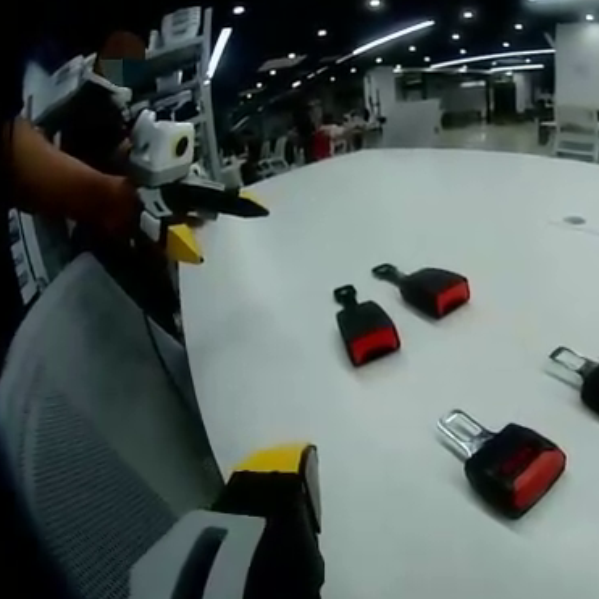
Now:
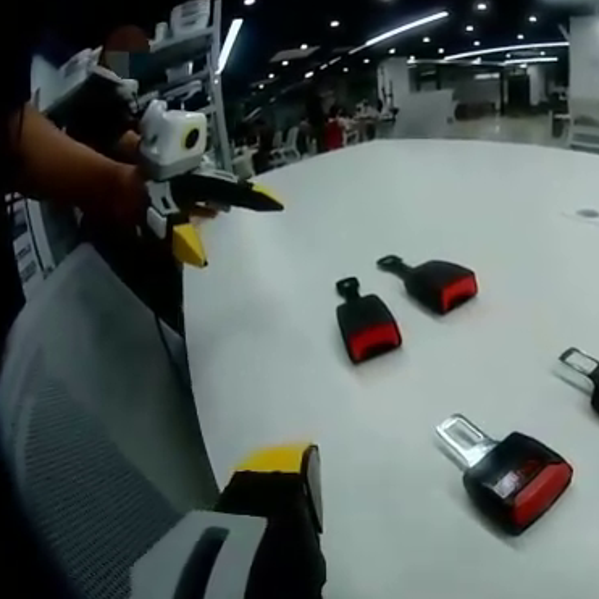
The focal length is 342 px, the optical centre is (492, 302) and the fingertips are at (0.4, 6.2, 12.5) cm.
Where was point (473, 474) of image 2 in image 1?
[473, 463]
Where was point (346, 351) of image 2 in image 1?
[347, 354]
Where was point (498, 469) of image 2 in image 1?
[496, 457]
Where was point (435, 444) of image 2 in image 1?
[436, 438]
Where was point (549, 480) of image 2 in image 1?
[545, 466]
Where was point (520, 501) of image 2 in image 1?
[518, 486]
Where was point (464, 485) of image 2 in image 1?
[465, 474]
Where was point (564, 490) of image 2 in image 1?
[559, 474]
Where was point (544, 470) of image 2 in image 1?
[540, 457]
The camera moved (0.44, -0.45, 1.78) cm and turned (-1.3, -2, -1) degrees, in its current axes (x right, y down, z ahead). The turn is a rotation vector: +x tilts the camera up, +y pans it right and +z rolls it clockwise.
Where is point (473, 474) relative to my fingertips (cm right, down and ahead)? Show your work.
In image 1: (473, 463)
Lens distortion: too large to triangulate
Depth ≈ 17.9 cm
Right of the camera ≈ -1.1 cm
Down from the camera ≈ 9.9 cm
From the fingertips = (right, down, depth) − fingertips = (-1.1, 9.9, 17.9) − (0.4, 6.2, 12.5) = (-1.5, 3.7, 5.4) cm
Between the fingers? no
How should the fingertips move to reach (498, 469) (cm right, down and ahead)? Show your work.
In image 1: (496, 457)
Lens distortion: too large to triangulate
Depth ≈ 17.8 cm
Right of the camera ≈ 0.3 cm
Down from the camera ≈ 9.5 cm
From the fingertips = (right, down, depth) − fingertips = (0.3, 9.5, 17.8) − (0.4, 6.2, 12.5) = (-0.1, 3.3, 5.3) cm
Between the fingers? no
